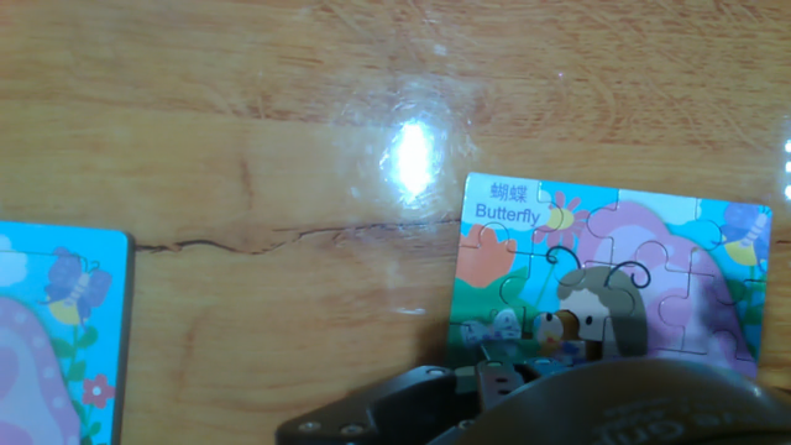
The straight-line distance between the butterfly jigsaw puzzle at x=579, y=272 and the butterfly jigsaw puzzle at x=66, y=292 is 20.3 centimeters.
